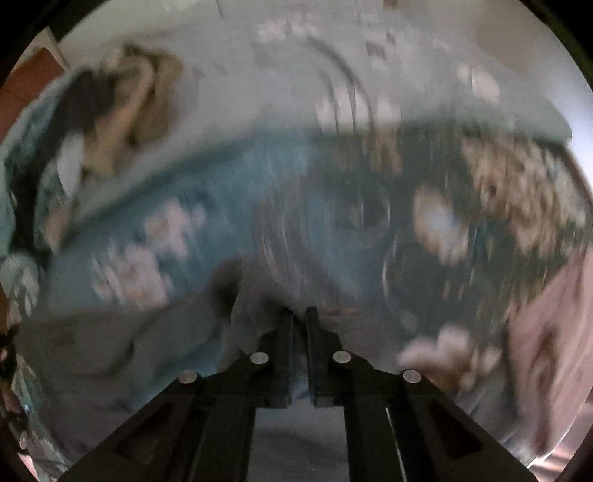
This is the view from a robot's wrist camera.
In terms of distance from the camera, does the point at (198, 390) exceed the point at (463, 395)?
no

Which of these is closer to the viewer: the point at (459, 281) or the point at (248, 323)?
the point at (248, 323)

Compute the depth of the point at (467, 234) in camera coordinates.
approx. 21.2 centimeters

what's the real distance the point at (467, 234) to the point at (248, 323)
approx. 25.5 centimeters

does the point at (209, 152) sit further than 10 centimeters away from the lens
yes

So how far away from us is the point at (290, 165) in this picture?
approx. 26.4 centimeters

